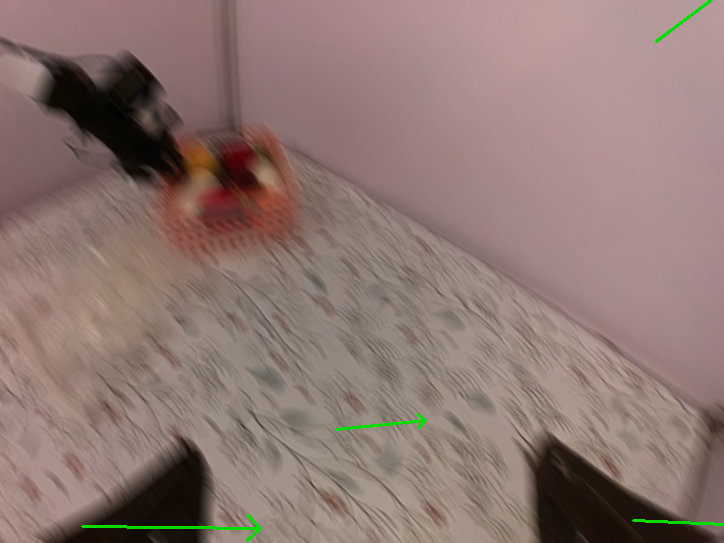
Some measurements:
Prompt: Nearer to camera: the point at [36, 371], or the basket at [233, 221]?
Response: The point at [36, 371]

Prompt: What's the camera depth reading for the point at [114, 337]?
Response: 0.405 m

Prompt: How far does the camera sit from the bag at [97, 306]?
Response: 0.441 m

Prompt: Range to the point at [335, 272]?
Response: 0.527 m

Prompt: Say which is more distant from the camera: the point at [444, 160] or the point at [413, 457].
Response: The point at [444, 160]

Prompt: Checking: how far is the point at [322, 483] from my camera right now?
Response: 0.306 m

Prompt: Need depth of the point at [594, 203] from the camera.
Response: 0.415 m

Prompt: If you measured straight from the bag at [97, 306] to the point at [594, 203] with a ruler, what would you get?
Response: 0.665 m

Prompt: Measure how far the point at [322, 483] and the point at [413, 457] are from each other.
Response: 0.088 m

